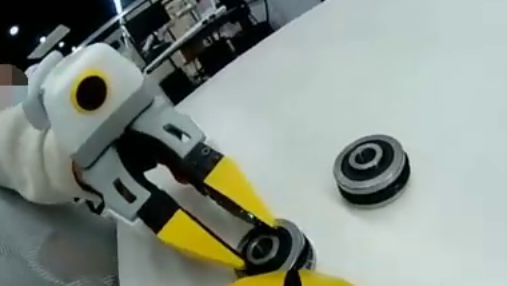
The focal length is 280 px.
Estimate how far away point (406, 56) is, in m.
0.255
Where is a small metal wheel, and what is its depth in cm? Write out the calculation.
Location: (371, 170)
Edge pixels: (336, 183), (407, 159)
Size in the image = √((407 − 336)² + (183 − 159)²) = 75 px
Actual size ≈ 4.1 cm
Depth = focal length × actual size ÷ size in the image = 280 × 4.1 ÷ 75 = 15.3 cm
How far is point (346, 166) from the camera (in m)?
0.157
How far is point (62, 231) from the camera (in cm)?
22.6
